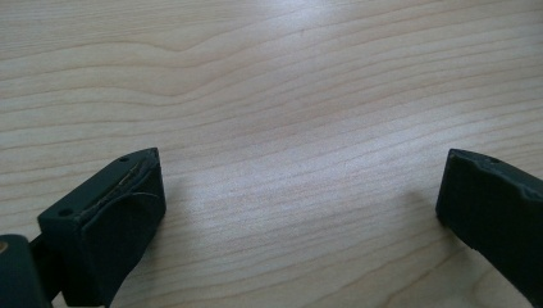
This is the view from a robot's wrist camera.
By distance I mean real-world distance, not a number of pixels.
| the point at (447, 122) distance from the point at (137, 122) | 0.123 m |
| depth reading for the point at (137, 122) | 0.110 m |
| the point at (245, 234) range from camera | 0.093 m |
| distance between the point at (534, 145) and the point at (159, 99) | 0.148 m |
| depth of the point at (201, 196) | 0.098 m |
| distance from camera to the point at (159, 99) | 0.114 m |
